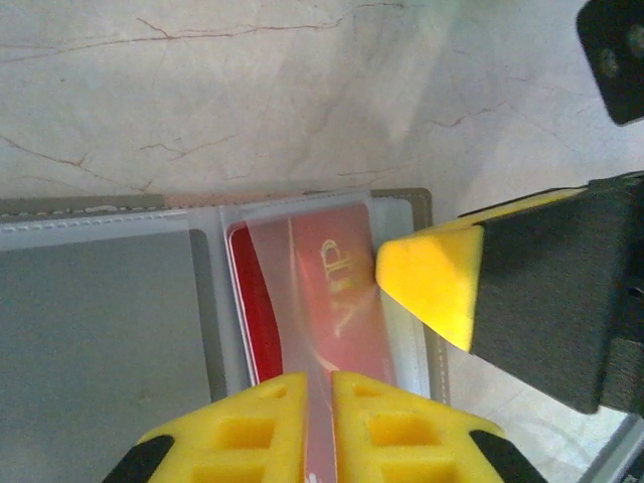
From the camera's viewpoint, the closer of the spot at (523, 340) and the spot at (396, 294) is the spot at (523, 340).
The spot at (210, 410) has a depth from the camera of 7 cm.
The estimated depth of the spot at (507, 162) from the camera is 20 cm.
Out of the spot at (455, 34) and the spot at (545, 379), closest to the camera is the spot at (545, 379).
